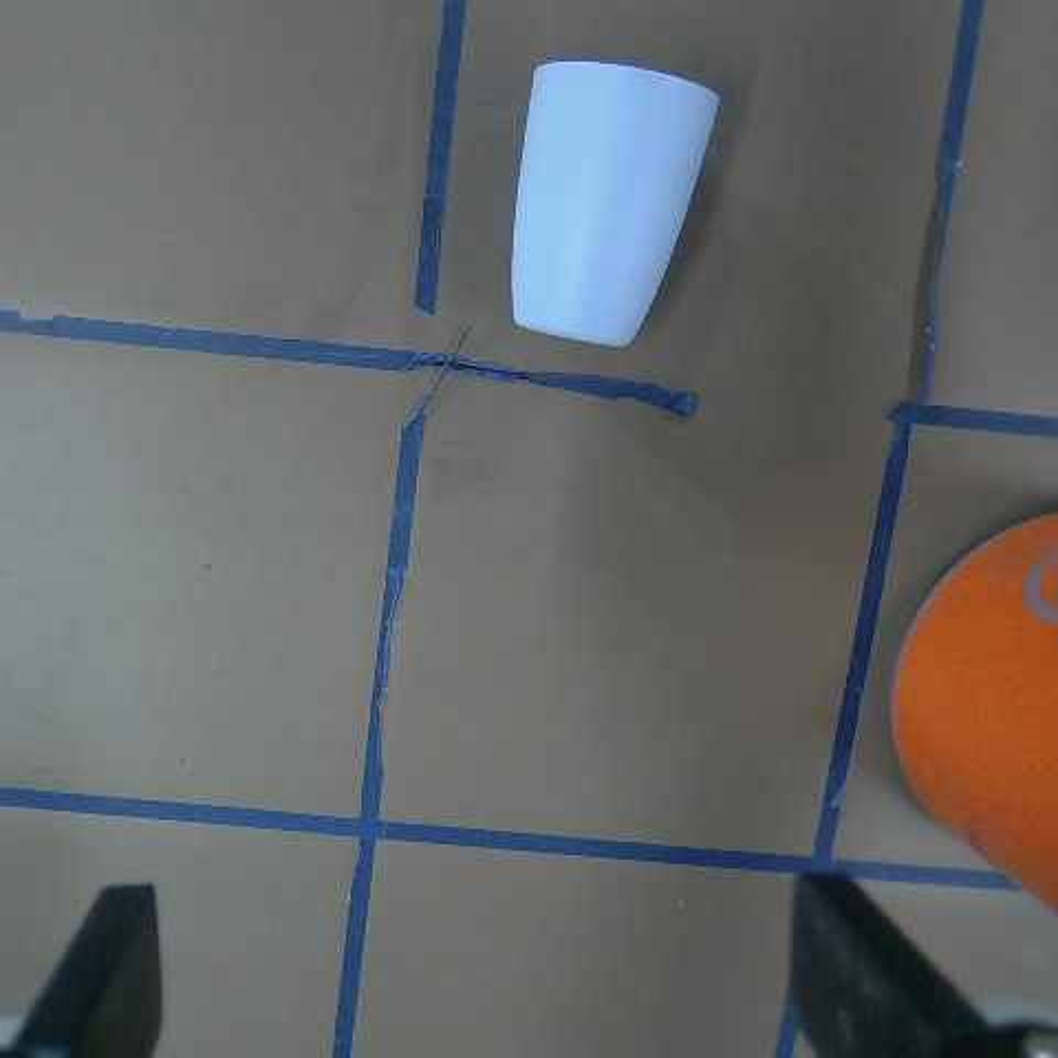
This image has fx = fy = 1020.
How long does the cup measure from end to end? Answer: Around 10.9 centimetres.
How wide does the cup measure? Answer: Around 7.2 centimetres.
